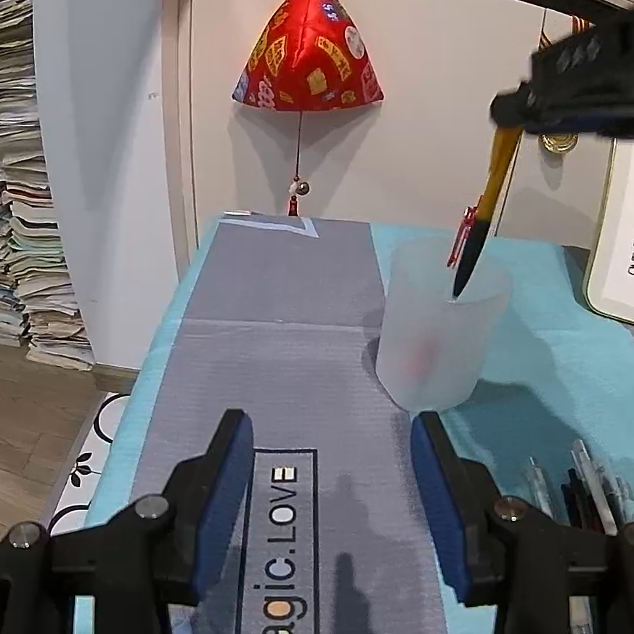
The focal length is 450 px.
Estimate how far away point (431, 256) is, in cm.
27.8
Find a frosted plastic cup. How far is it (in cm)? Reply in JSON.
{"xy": [433, 338], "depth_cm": 25.1}
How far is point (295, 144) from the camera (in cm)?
65.5
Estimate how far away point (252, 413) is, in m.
0.28
